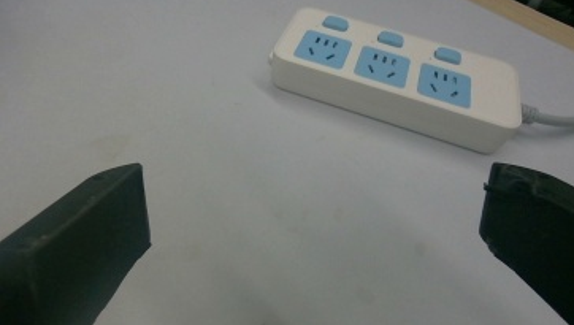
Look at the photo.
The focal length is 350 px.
camera distance the spot at pixel (179, 37) minus the spot at pixel (566, 292) ... 8.2 inches
depth at the spot at pixel (511, 289) ... 7.2 inches
the spot at pixel (65, 157) z-depth ... 8.0 inches
the spot at pixel (72, 105) camera distance ... 8.9 inches
dist the spot at pixel (541, 135) to the spot at pixel (536, 119) ... 0.9 inches
the spot at pixel (511, 289) / the spot at pixel (72, 105) distance ... 11.2 inches
